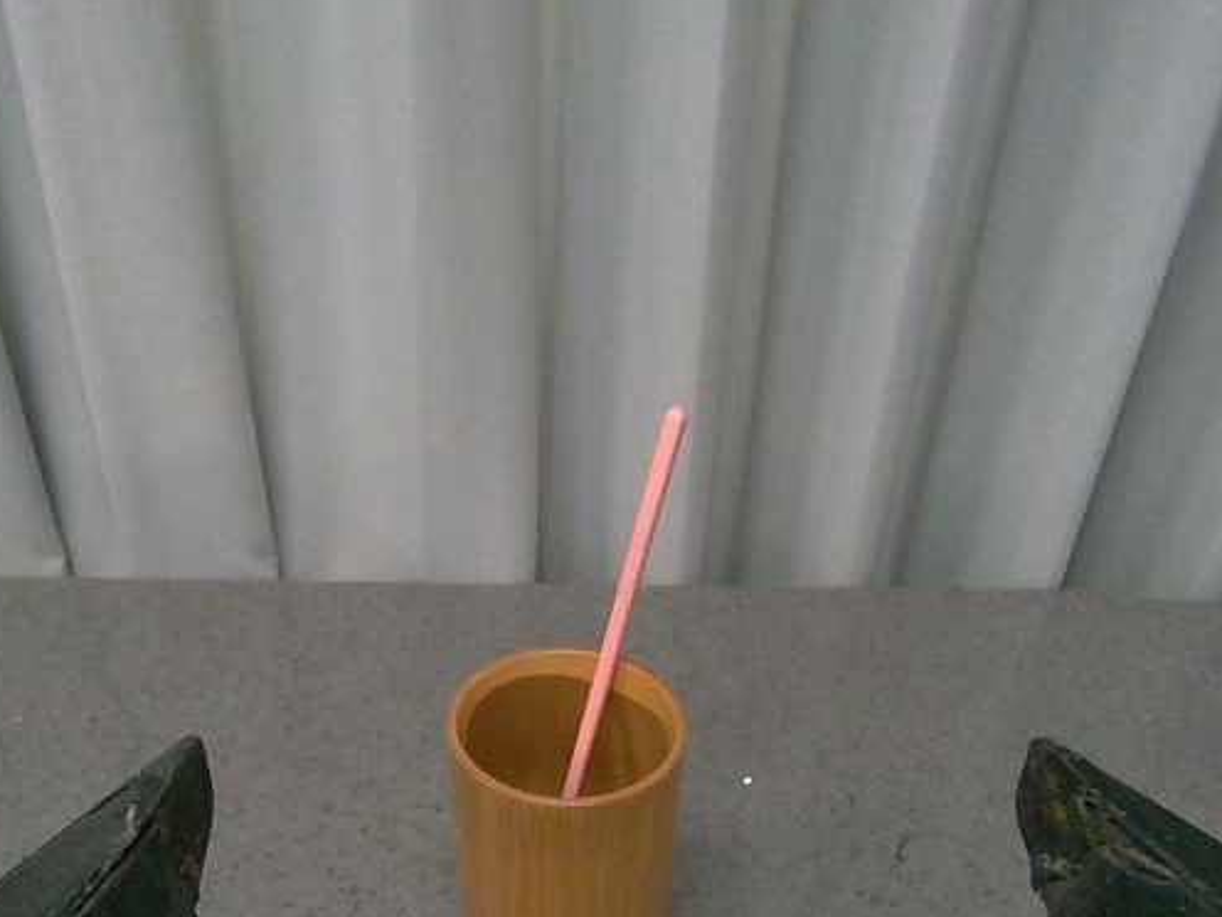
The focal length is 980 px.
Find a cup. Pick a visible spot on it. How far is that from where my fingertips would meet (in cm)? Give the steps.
Where the fingertips would meet: at (593, 765), depth ≈ 10.0 cm
Cup: at (560, 876), depth ≈ 32.3 cm
Ahead = object depth − fingertip depth = 32.3 − 10.0 = 22.3 cm
Right of the fingertips ≈ 0.7 cm
Down from the fingertips ≈ 8.7 cm
Straight-line distance = √(ahead² + right² + down²) = √(22.3² + 0.7² + 8.7²) = 23.9 cm
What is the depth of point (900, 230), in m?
0.549
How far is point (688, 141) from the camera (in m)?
0.519
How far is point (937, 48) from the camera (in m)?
0.502
